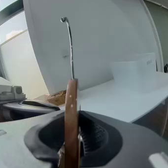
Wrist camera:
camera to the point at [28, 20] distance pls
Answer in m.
The depth is 0.616 meters.
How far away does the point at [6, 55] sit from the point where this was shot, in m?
Depth: 0.925 meters.
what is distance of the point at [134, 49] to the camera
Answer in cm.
103.8 centimeters from the camera.
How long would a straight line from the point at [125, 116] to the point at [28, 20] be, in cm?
approx 143.7 centimeters
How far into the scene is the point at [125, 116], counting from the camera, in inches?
The point at [125, 116] sits about 14.3 inches away.
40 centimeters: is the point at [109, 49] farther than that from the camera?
Yes
